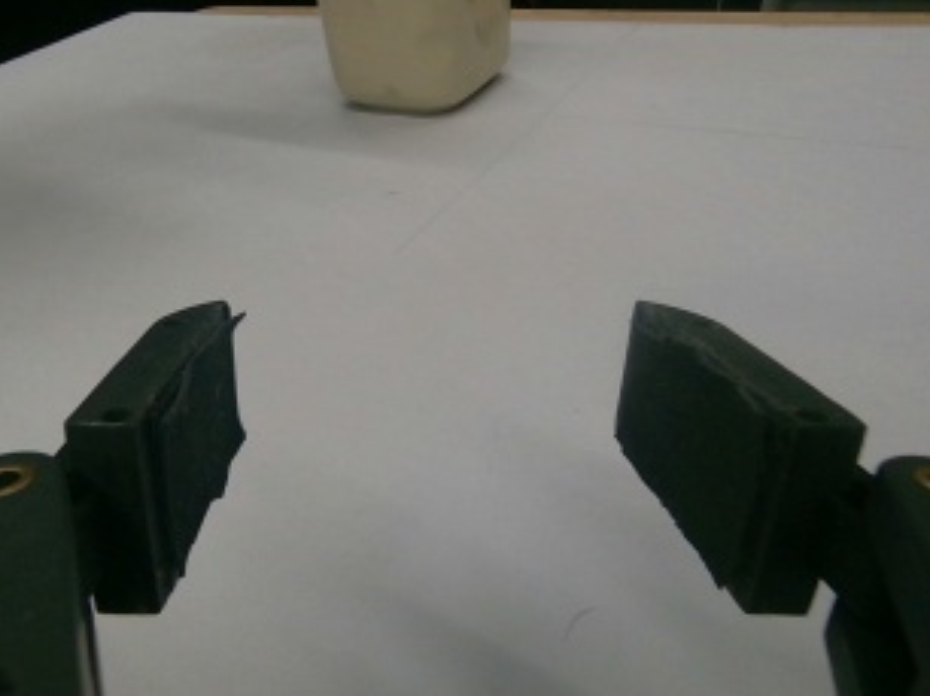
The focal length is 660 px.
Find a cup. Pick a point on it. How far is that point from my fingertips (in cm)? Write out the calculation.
Where the fingertips would meet: at (427, 369), depth ≈ 11.2 cm
Cup: at (417, 34), depth ≈ 31.1 cm
Ahead = object depth - fingertip depth = 31.1 - 11.2 = 19.9 cm
Right of the fingertips ≈ 1.1 cm
Down from the fingertips ≈ -14.6 cm
Total distance = √(ahead² + right² + down²) = √(19.9² + 1.1² + (-14.6)²) = 24.7 cm
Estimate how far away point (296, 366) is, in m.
0.203
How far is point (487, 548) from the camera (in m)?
0.146
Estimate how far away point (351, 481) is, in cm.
16.5
